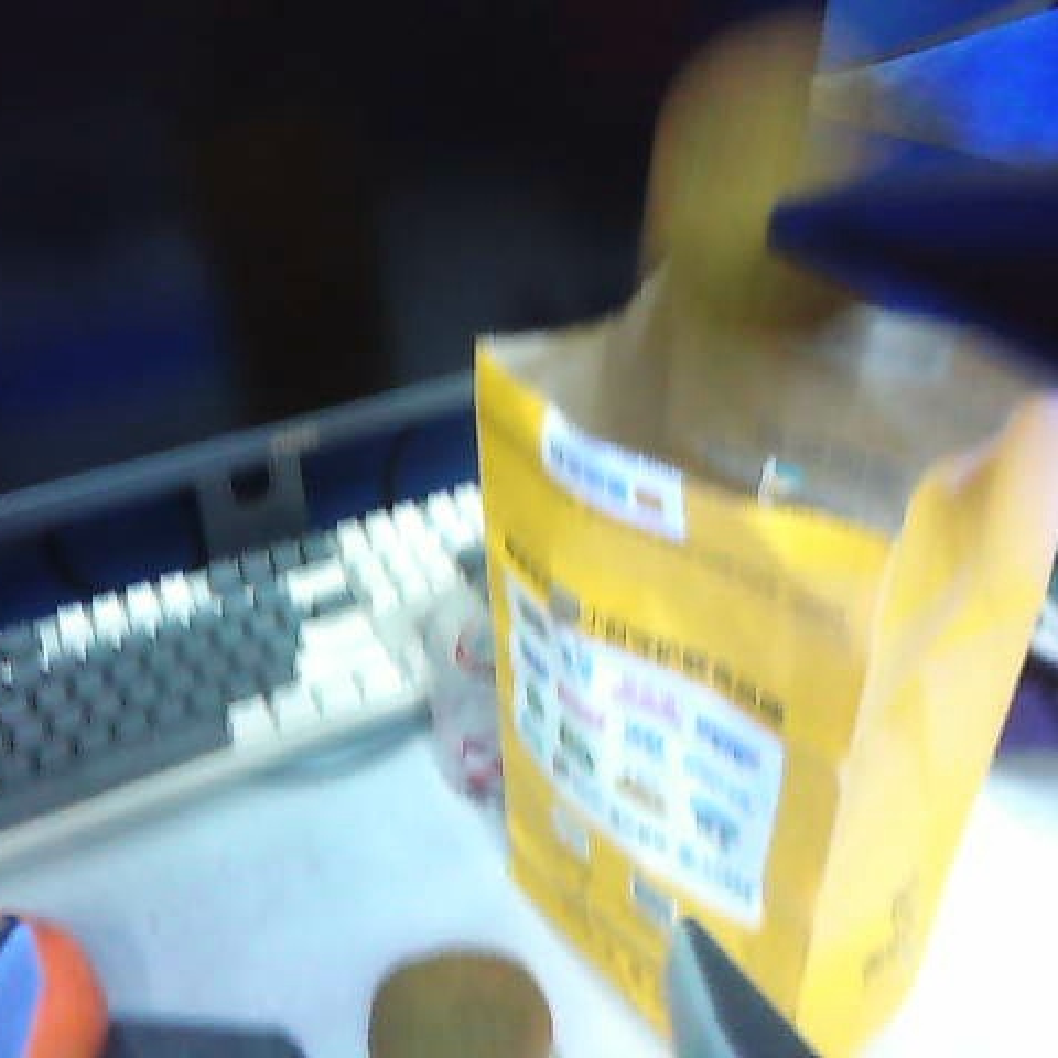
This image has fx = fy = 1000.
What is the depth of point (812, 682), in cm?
25.5
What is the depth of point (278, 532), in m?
0.633
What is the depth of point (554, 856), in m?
0.414
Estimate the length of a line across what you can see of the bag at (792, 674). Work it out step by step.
True size: about 17.0 cm
Endpoints: (494, 620), (1004, 713)
Size in pixels = sqrt((1004 - 494)^2 + (713 - 620)^2) = 518 px
